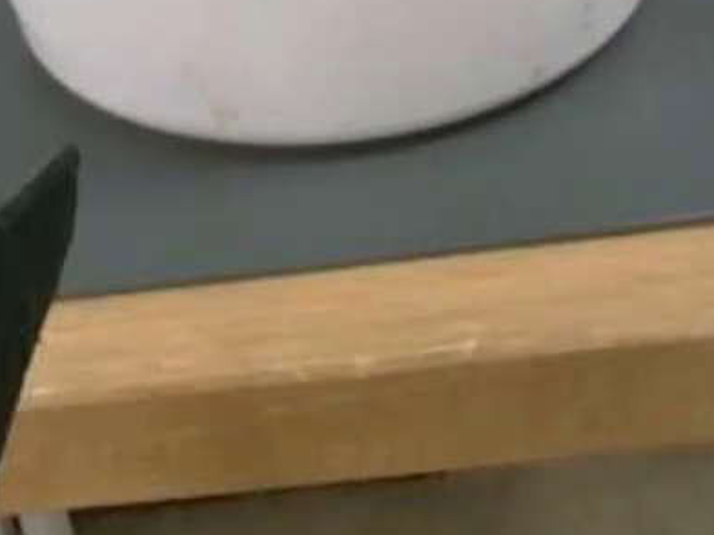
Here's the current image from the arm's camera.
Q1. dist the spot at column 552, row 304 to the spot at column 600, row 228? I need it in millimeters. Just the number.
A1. 19

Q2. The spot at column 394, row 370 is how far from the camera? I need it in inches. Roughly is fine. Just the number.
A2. 6

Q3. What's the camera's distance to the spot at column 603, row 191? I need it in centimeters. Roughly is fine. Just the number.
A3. 18

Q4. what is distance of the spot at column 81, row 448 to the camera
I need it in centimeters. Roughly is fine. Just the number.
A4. 17

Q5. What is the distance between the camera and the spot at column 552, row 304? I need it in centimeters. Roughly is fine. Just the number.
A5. 17

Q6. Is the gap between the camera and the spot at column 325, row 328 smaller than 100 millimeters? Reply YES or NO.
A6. NO

